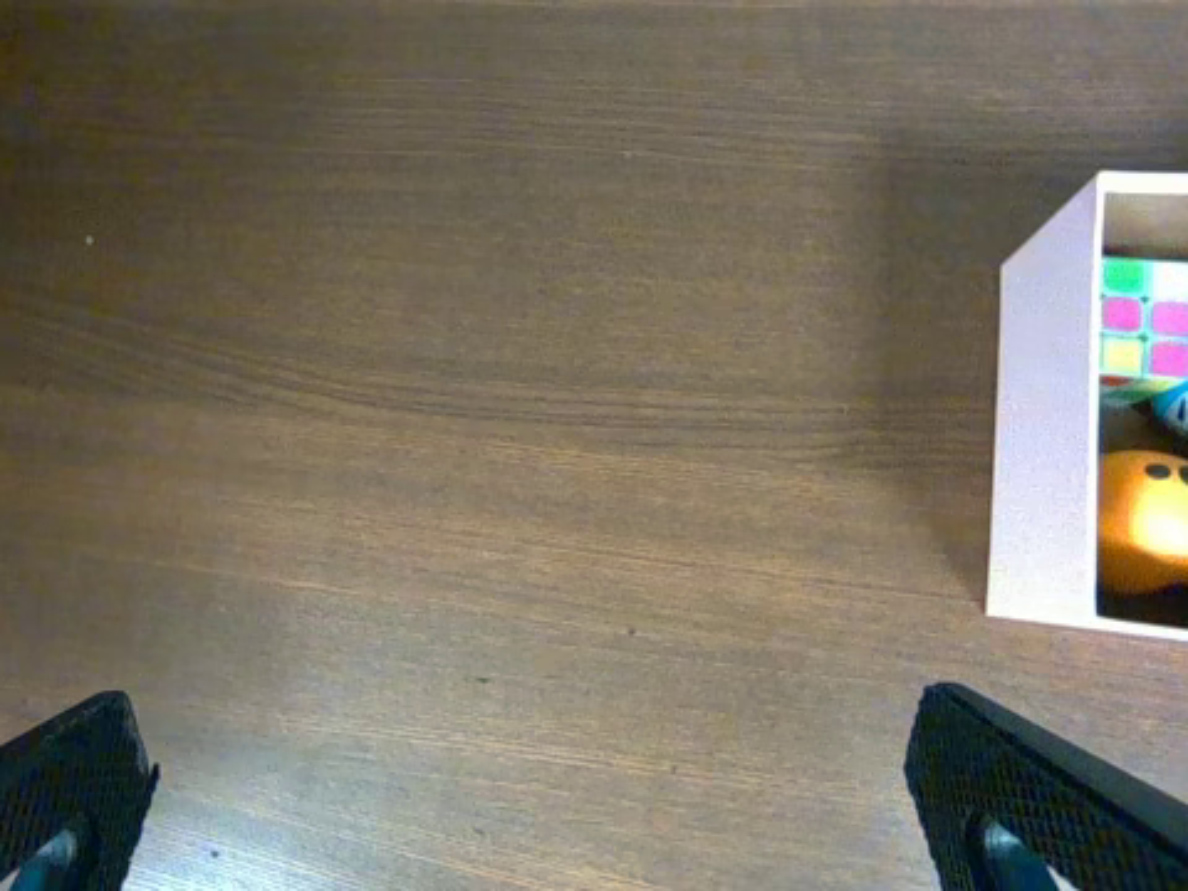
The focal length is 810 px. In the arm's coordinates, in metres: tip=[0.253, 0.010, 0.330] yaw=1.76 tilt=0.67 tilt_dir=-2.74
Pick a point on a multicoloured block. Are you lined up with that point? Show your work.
Multicoloured block: pixel (1147, 285)
Spot straight below the gripper: (638, 636)
Offset right in the image ≈ 0.233 m
Offset up in the image ≈ 0.160 m
Image right, in the arm's axes = (cos(yaw), sin(yaw)) = (cos(1.76), sin(1.76)) = (-0.188, 0.982)
Image up, in the arm's axes = (-sin(yaw), cos(yaw)) = (-0.982, -0.188)
Move = offset right · image right + offset up · image up = 0.233 · (-0.188, 0.982) + 0.160 · (-0.982, -0.188) = (-0.201, 0.199) m
Goal = tip + move = (0.253, 0.010) + (-0.201, 0.199) = (0.052, 0.209) m
Distance to move = √((-0.201)² + 0.199²) = 0.283 m
Lined up (within 0.02 m)? 0.283 ≥ 0.02, so no
